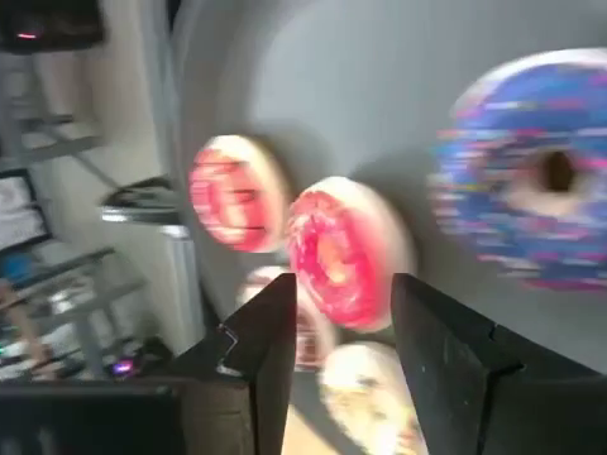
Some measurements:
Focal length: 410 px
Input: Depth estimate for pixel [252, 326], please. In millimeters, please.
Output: It's 74 mm away.
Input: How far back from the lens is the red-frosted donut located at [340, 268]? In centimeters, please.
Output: I'd say 12.2 cm.
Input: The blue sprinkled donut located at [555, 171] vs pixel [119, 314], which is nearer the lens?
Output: Looks like the blue sprinkled donut located at [555, 171].
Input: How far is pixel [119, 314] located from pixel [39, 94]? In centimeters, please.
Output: Close to 184.7 cm.
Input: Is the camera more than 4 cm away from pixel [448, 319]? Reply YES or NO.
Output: YES.
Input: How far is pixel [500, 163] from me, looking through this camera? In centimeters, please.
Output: It's roughly 8.4 cm from the lens.
